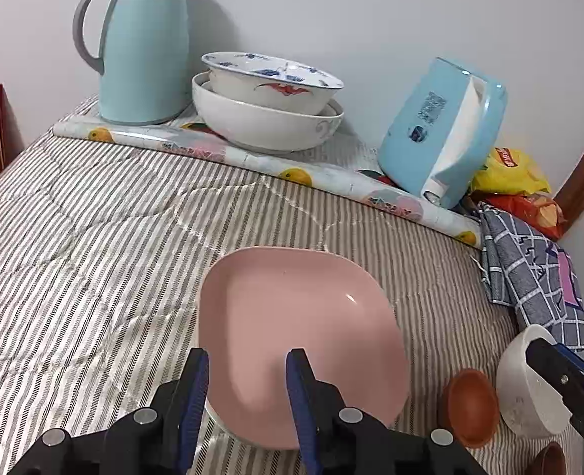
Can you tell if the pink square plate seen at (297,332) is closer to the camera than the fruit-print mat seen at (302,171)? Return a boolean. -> True
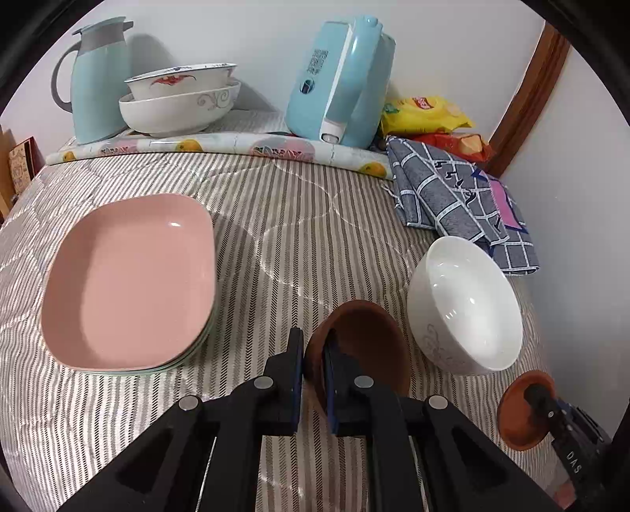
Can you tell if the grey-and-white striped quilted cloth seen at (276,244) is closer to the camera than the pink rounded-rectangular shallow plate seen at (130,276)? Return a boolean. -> False
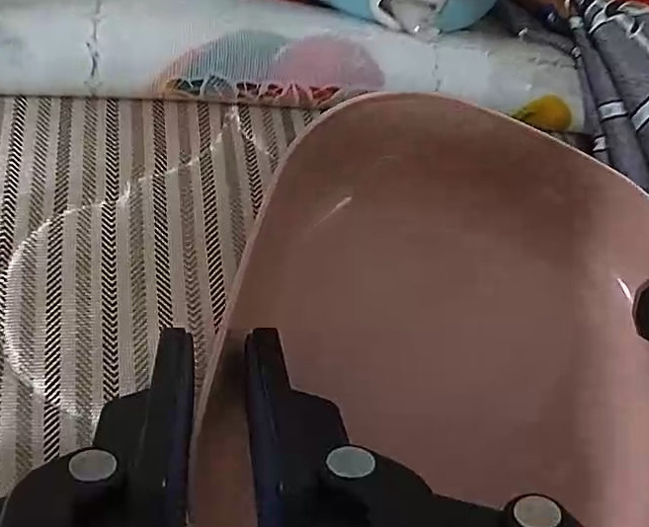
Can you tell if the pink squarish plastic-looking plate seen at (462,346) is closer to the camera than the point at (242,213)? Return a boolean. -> True
